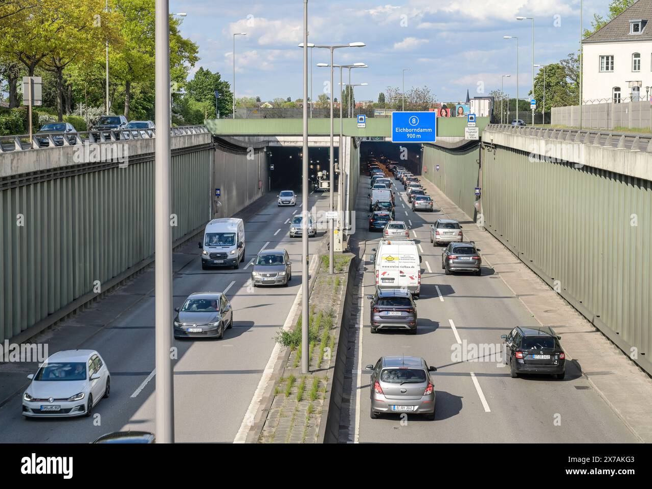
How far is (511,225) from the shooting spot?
5329 cm

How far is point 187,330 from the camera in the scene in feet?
95.7

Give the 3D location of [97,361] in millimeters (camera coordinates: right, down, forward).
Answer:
(-6048, 3099, 21966)

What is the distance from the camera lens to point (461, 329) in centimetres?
3193

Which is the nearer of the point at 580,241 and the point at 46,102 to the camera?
the point at 580,241

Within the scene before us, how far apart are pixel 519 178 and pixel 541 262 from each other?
9.01 meters

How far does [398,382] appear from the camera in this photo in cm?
2056

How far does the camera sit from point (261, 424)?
732 inches

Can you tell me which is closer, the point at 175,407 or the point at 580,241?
the point at 175,407

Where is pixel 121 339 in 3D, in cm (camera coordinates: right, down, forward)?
(-727, 339, 2945)

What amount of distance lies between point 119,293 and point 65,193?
22.3ft

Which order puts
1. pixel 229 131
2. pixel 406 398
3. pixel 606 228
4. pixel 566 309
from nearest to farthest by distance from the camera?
pixel 406 398 → pixel 606 228 → pixel 566 309 → pixel 229 131

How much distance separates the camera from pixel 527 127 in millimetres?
50130

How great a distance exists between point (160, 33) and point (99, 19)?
44.2 meters

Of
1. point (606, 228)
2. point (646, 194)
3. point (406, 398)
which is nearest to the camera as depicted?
point (406, 398)

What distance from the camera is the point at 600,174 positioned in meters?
31.4

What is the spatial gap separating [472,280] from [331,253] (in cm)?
793

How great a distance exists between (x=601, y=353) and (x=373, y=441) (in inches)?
490

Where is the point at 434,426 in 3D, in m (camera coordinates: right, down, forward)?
(2.66, 4.45, 20.28)

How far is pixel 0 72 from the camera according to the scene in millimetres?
69434

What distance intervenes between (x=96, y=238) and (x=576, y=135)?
21.6m

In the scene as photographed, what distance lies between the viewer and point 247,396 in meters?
22.3
